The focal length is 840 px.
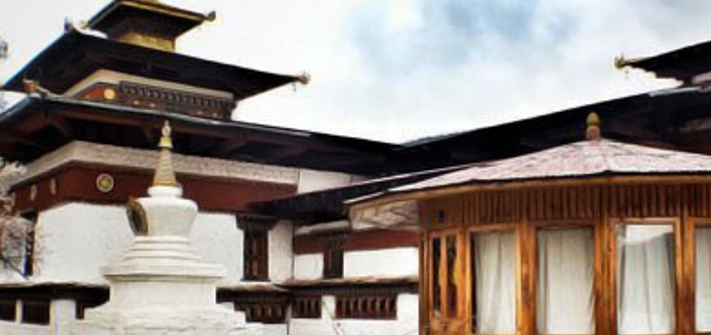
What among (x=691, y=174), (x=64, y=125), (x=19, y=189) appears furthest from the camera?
(x=19, y=189)

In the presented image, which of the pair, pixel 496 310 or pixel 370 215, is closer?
pixel 496 310

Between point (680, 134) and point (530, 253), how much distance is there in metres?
13.3

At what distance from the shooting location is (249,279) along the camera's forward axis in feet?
83.8

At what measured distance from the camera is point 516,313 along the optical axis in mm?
10451

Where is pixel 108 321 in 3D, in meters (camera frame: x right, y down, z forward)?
(-5.04, 3.17, 17.42)

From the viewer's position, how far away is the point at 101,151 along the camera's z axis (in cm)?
2442

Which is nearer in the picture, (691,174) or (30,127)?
(691,174)

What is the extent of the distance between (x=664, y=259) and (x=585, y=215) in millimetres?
1120

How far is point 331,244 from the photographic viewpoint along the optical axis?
959 inches

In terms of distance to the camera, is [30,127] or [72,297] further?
[30,127]

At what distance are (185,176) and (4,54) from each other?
12089 mm

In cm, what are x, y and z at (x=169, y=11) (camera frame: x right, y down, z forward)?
(-676, -563, 3130)

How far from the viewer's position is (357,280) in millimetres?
20120

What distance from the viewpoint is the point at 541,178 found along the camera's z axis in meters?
9.79

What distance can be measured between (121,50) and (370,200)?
19494mm

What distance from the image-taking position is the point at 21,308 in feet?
72.4

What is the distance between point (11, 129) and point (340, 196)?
10.2 metres

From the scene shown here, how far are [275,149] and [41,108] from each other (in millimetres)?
7496

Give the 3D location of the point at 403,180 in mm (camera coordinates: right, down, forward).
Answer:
(1315, 367, 22732)

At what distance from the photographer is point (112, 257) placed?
2376cm

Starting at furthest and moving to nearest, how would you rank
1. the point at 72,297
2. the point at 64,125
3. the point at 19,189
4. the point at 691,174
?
the point at 19,189 → the point at 64,125 → the point at 72,297 → the point at 691,174

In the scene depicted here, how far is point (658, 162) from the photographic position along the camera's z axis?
10205mm
